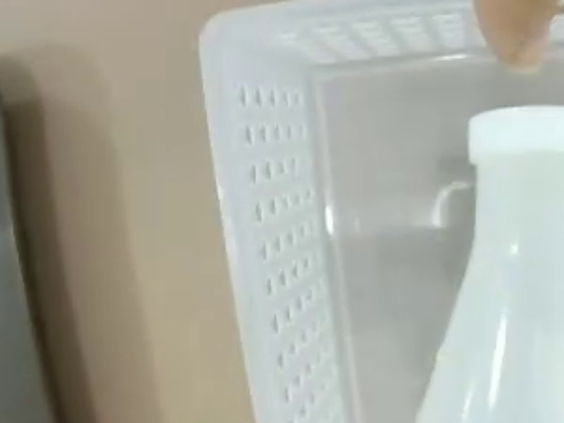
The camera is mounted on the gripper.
* **farther from lens, the spot at <145, 102> or the flask at <531, 410>:** spot at <145, 102>
* **the flask at <531, 410>–the spot at <29, 314> distance (mm):** 219
* **farther from camera (the spot at <296, 62> vs the spot at <247, 414>):** spot at <247, 414>
* **the spot at <87, 108> camera range (mm):** 296
* **the spot at <29, 314> range from camera (mm):** 294
